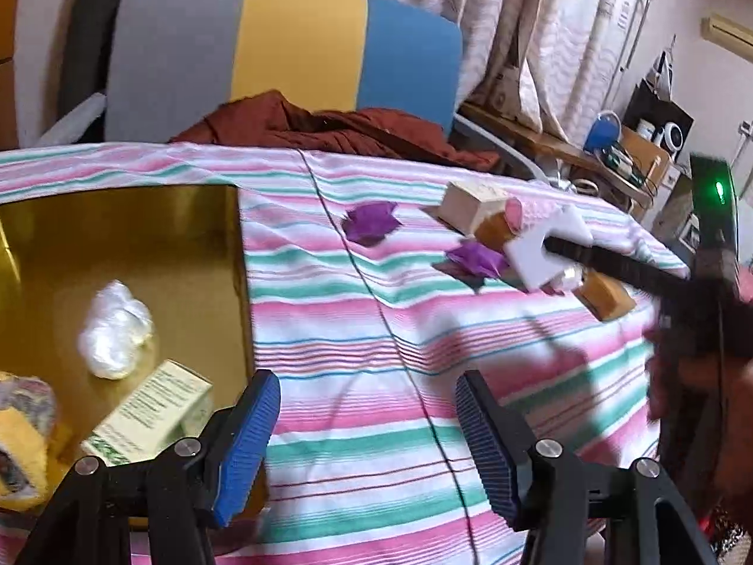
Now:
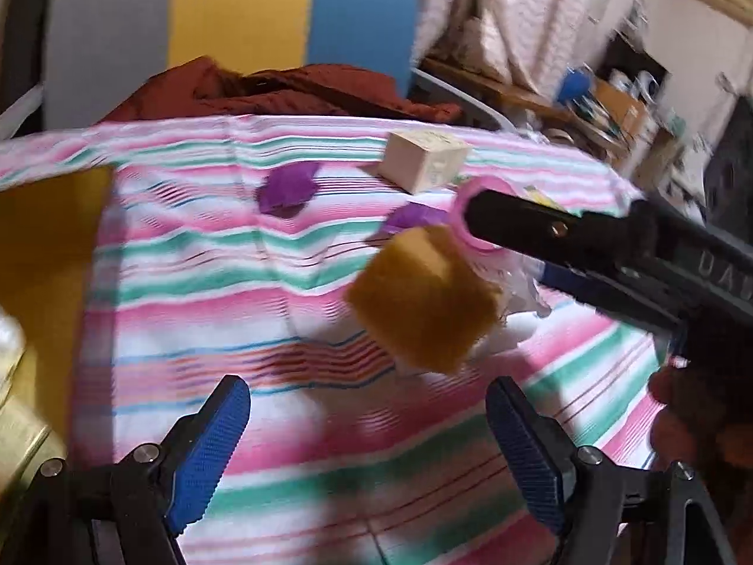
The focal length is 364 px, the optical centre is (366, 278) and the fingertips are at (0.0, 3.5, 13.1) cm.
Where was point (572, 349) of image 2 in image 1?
[590, 362]
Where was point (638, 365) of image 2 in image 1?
[640, 381]
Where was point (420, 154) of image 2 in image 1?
[475, 203]
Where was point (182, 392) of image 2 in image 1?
[305, 369]
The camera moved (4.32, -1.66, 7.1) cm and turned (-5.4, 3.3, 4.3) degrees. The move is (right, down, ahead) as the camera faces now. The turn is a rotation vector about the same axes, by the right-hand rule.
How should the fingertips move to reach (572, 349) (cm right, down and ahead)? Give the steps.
Match in image 1: (590, 362)
Lens distortion: too large to triangulate
Depth by eye ≈ 23.2 cm
Right of the camera ≈ 15.1 cm
Down from the camera ≈ 5.1 cm
From the fingertips = (right, down, depth) − fingertips = (15.1, 5.1, 23.2) − (0.0, 3.5, 13.1) = (15.1, 1.6, 10.1) cm
Between the fingers? no
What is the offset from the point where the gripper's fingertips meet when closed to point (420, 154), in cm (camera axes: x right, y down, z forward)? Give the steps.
Match in image 1: (475, 203)
Lens distortion: too large to triangulate
Depth by eye ≈ 32.9 cm
Right of the camera ≈ 5.1 cm
Down from the camera ≈ -11.8 cm
From the fingertips = (right, down, depth) − fingertips = (5.1, -11.8, 32.9) − (0.0, 3.5, 13.1) = (5.1, -15.3, 19.8) cm
Between the fingers? no
